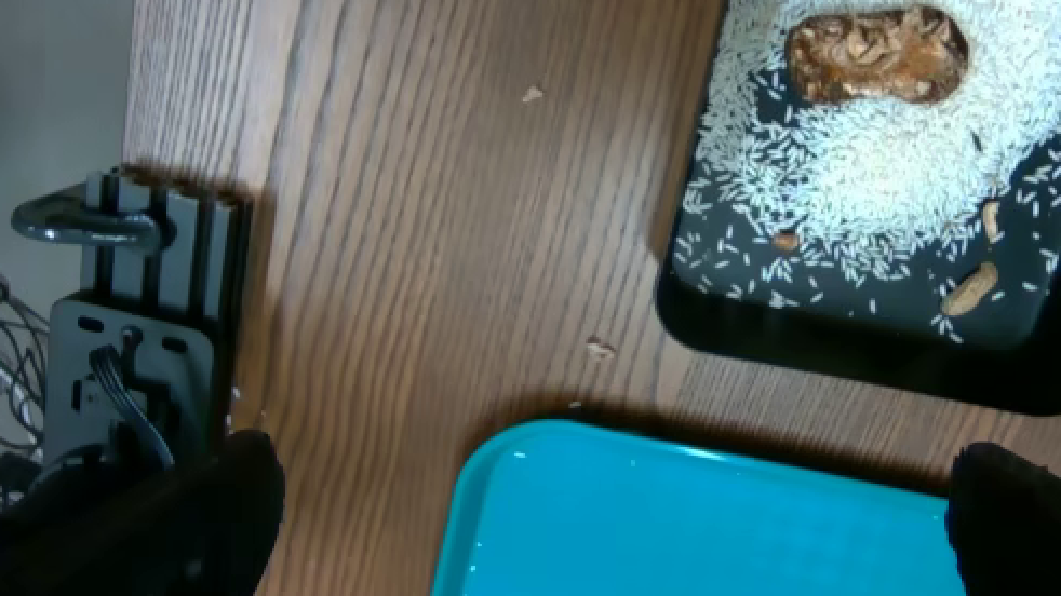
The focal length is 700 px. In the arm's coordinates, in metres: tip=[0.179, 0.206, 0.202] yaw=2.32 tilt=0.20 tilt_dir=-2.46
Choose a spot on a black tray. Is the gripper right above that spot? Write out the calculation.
Black tray: at (1036, 368)
Going straight down, the gripper lands at: (610, 175)
Error right in the image ≈ 0.188 m
Error up in the image ≈ -0.081 m
Image right, in the arm's axes = (cos(yaw), sin(yaw)) = (cos(2.32), sin(2.32)) = (-0.681, 0.732)
Image up, in the arm's axes = (-sin(yaw), cos(yaw)) = (-0.732, -0.681)
Move = error right × image right + error up × image up = 0.188 × (-0.681, 0.732) + (-0.081) × (-0.732, -0.681) = (-0.069, 0.193) m
New position = tip + move = (0.179, 0.206) + (-0.069, 0.193) = (0.110, 0.399) m
Length of the move = √((-0.069)² + 0.193²) = 0.205 m
Lined up (within 0.02 m)? 0.205 ≥ 0.02, so no
